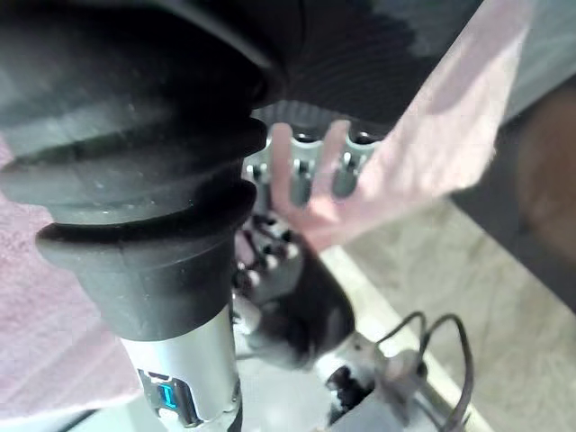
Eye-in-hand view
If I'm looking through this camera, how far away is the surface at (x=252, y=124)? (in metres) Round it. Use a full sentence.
Seen from the camera, the surface at (x=252, y=124) lies at a depth of 0.06 metres.

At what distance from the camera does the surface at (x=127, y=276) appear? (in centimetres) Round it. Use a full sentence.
The estimated depth of the surface at (x=127, y=276) from the camera is 6 centimetres.

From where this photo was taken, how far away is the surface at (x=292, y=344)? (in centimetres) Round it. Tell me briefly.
The depth of the surface at (x=292, y=344) is 21 centimetres.

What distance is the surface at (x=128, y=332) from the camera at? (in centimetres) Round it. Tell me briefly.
The depth of the surface at (x=128, y=332) is 7 centimetres.

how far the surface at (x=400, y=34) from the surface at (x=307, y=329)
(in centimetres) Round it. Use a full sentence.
A straight line from the surface at (x=400, y=34) to the surface at (x=307, y=329) would be 21 centimetres long.

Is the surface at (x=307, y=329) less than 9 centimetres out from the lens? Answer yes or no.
no

